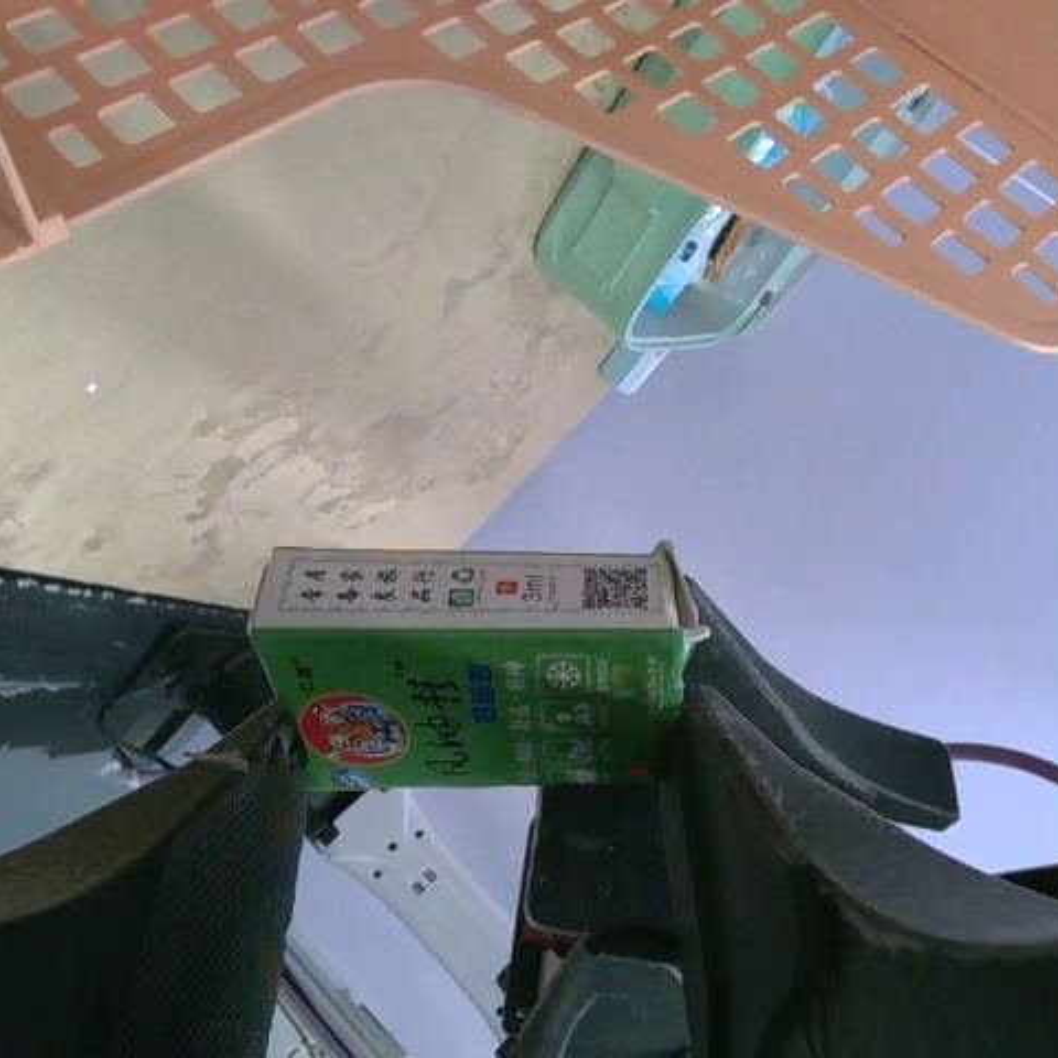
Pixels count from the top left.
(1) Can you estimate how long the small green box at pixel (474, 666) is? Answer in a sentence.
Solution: The estimated length of the small green box at pixel (474, 666) is 5.3 centimetres.
